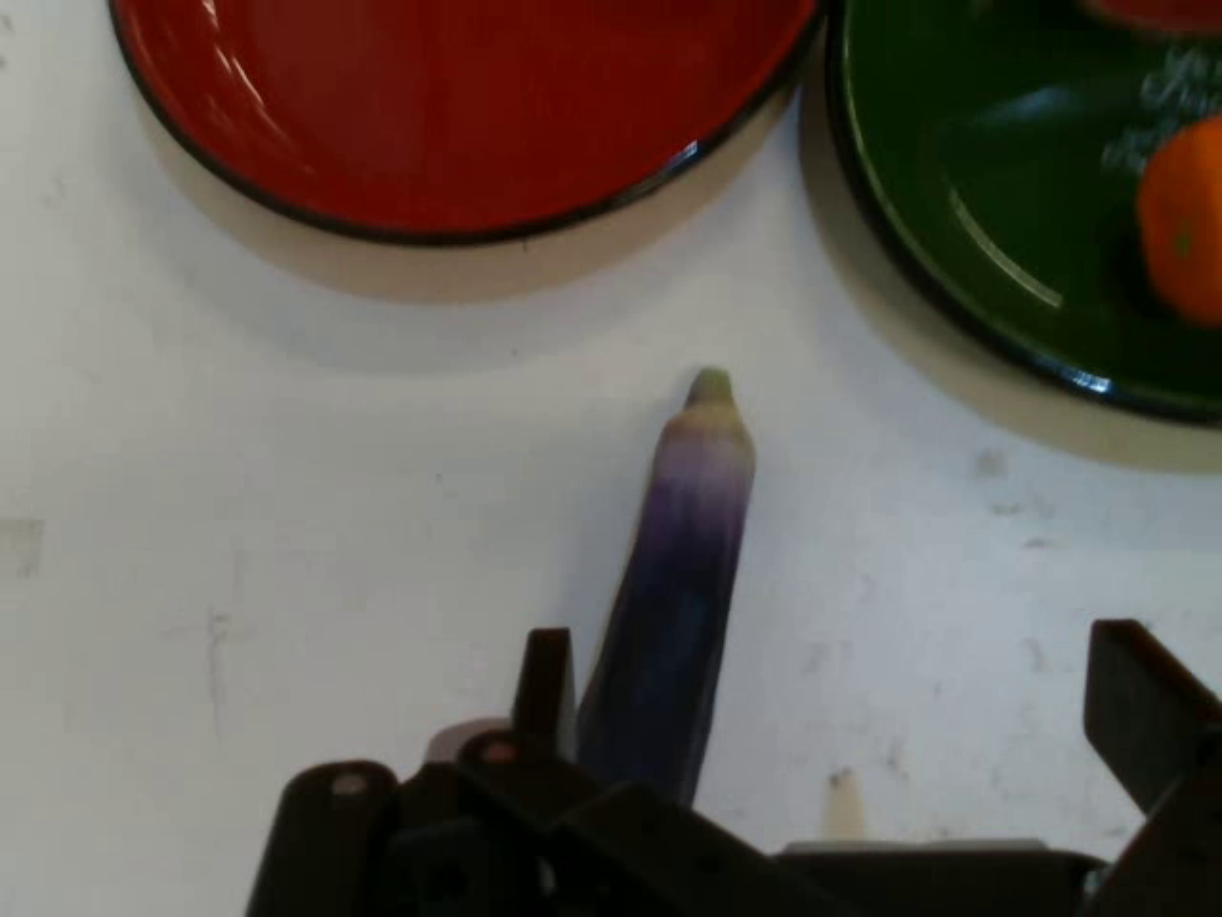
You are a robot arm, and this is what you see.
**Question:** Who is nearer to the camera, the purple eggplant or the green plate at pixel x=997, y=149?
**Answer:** The purple eggplant is nearer.

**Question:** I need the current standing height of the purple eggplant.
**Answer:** It stands 1.6 inches high.

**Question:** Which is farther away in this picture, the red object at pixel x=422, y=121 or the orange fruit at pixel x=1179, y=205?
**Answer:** The red object, by depth.

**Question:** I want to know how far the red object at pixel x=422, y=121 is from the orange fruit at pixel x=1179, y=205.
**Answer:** Roughly 9.2 inches.

